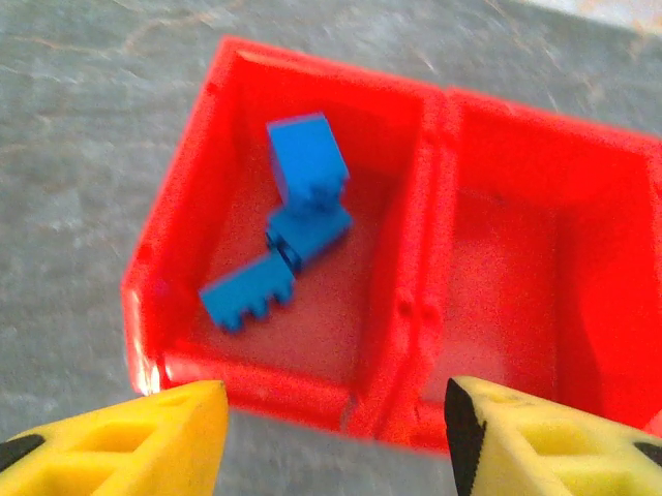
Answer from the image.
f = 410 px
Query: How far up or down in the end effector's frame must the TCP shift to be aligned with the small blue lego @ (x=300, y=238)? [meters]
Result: The gripper should go 0.020 m down.
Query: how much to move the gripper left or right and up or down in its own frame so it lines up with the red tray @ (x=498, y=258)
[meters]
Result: Go 0.110 m right and 0.051 m down.
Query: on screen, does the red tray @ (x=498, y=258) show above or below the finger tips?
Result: In the picture, the red tray @ (x=498, y=258) is above the finger tips.
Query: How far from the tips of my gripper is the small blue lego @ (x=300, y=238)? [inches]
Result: That's about 5.4 in.
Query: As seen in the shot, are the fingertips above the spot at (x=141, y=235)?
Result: No.
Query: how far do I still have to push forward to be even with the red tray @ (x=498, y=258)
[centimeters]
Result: It's 17.1 cm.
